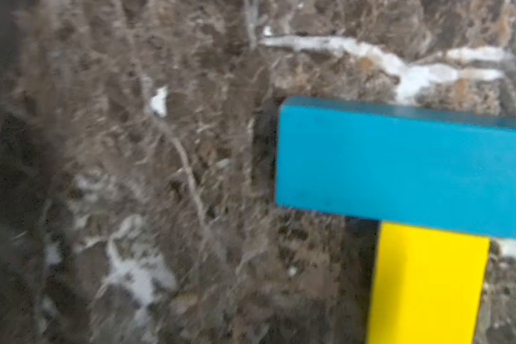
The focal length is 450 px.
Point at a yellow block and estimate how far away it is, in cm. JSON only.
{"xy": [428, 280], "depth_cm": 13.2}
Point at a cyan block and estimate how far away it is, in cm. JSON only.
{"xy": [472, 174], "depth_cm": 12.2}
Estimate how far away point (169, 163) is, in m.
0.15
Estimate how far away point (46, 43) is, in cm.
15.4
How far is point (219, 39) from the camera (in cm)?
14.2
